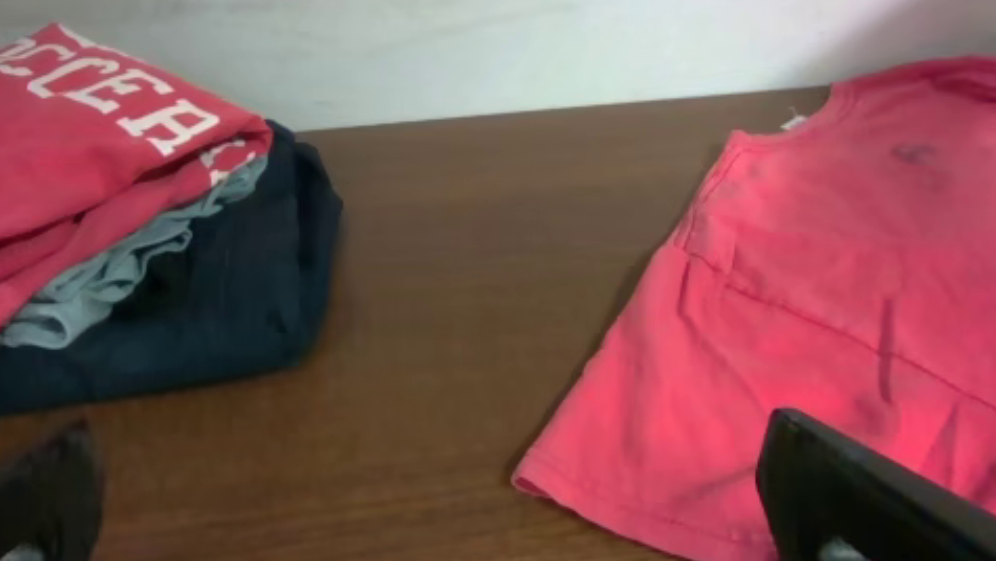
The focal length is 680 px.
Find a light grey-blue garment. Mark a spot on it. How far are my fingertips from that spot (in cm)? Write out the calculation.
Where the fingertips would meet: at (428, 449), depth ≈ 9.5 cm
Light grey-blue garment: at (72, 302), depth ≈ 31.7 cm
Ahead = object depth − fingertip depth = 31.7 − 9.5 = 22.2 cm
Right of the fingertips ≈ -17.0 cm
Down from the fingertips ≈ 1.0 cm
Straight-line distance = √(ahead² + right² + down²) = √(22.2² + (-17.0)² + 1.0²) = 28.0 cm
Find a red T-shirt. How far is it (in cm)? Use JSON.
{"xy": [873, 283], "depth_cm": 38.1}
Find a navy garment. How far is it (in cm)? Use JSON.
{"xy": [216, 321], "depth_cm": 33.6}
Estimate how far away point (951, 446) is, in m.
0.286
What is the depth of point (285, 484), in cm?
29.2
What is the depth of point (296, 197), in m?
0.454
